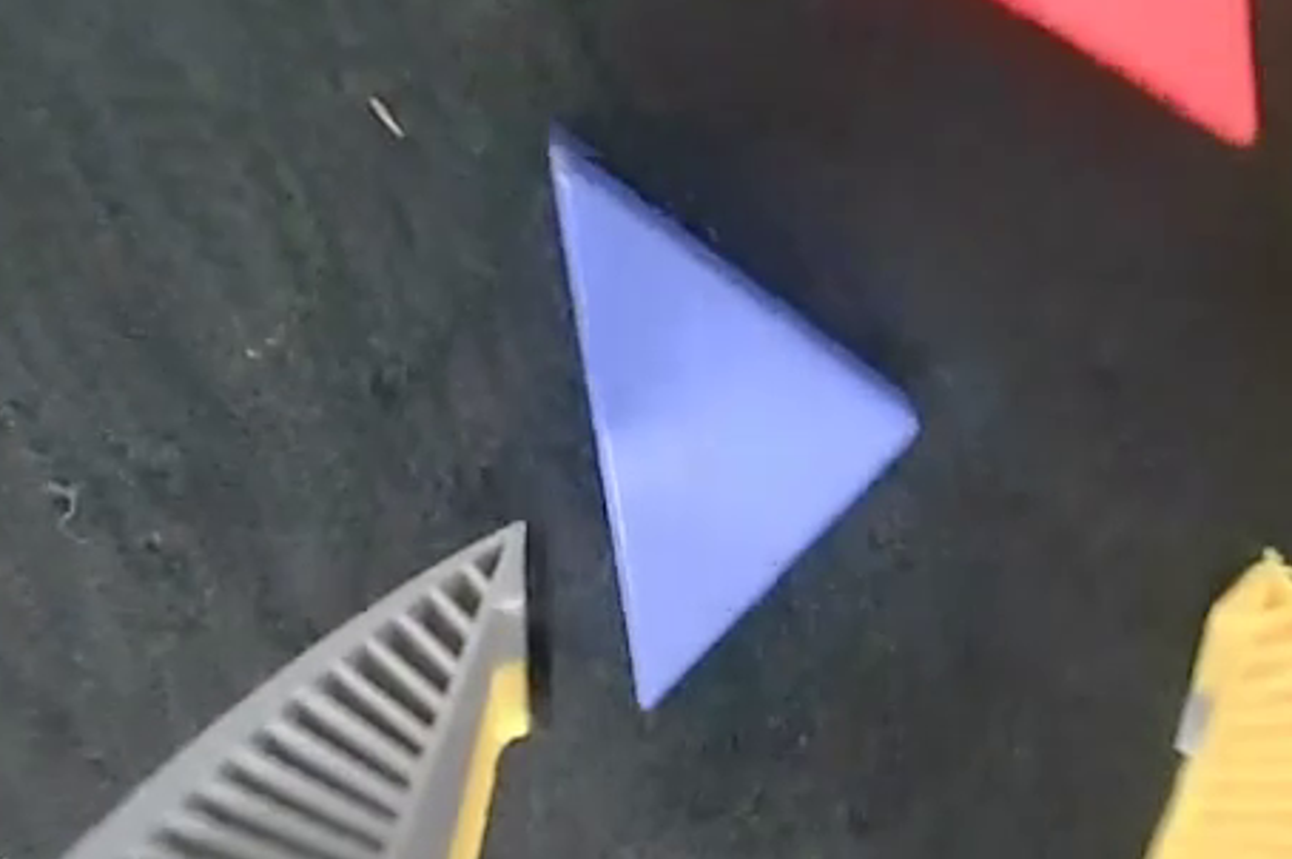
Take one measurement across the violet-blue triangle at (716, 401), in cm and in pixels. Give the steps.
Actual span ≈ 3.0 cm
Edges: (592, 422), (879, 375)
Apparent span = sqrt((879 - 592)^2 + (422 - 375)^2) = 291 px
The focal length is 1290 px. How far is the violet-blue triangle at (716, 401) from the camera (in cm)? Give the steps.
Depth = focal length * actual span / apparent span = 1290 * 3.0 / 291 = 13.3 cm
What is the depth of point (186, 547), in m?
0.155
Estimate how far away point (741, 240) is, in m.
0.137
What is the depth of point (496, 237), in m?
0.137
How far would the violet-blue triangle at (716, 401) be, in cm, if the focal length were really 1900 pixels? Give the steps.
Depth = focal length * actual span / apparent span = 1900 * 3.0 / 291 = 19.6 cm
